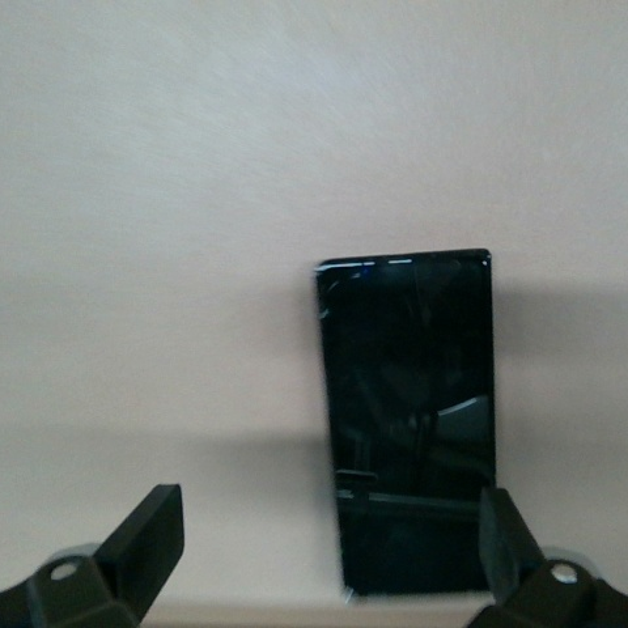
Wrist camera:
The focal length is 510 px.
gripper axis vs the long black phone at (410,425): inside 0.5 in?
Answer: no
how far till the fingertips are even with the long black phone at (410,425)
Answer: about 50 mm
